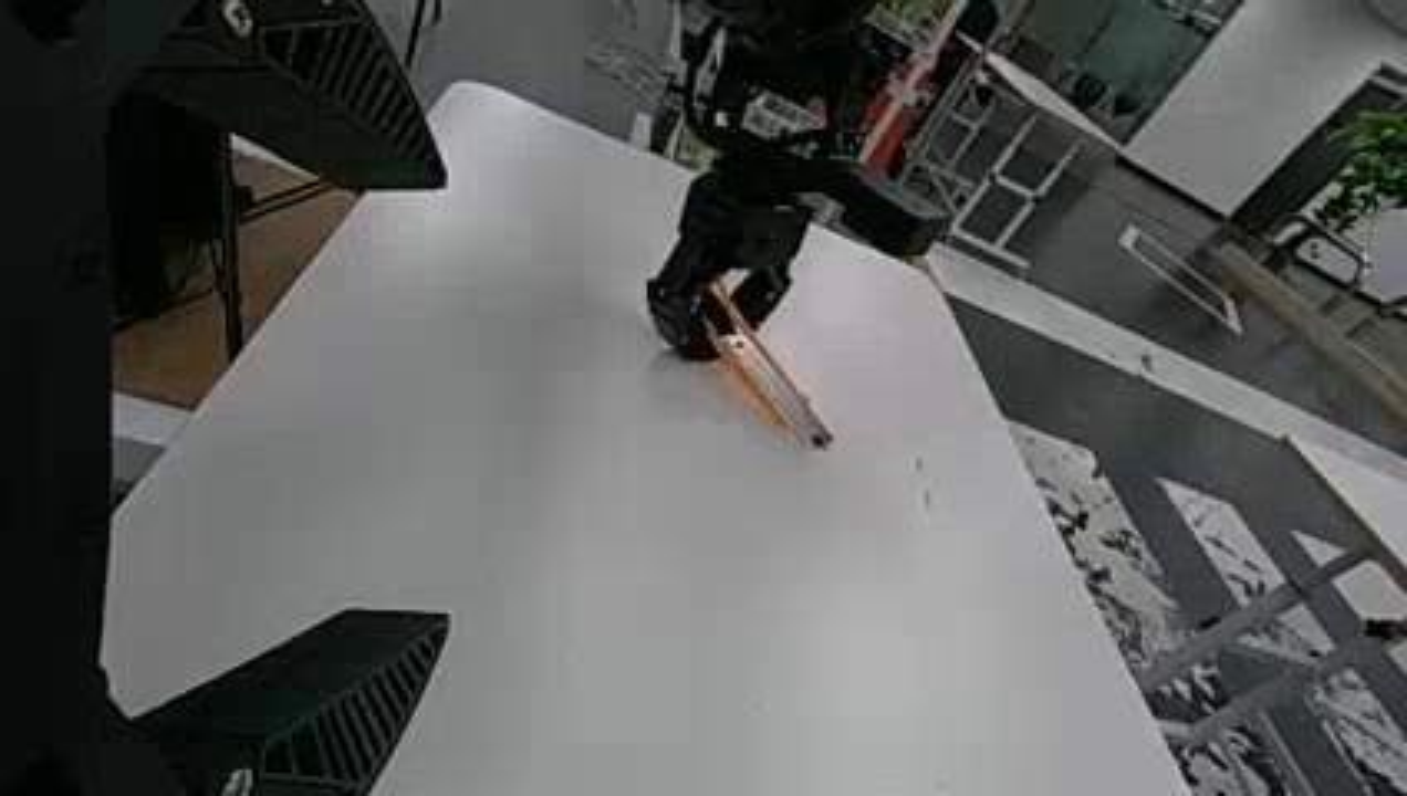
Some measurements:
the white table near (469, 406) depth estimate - 16.4 inches.
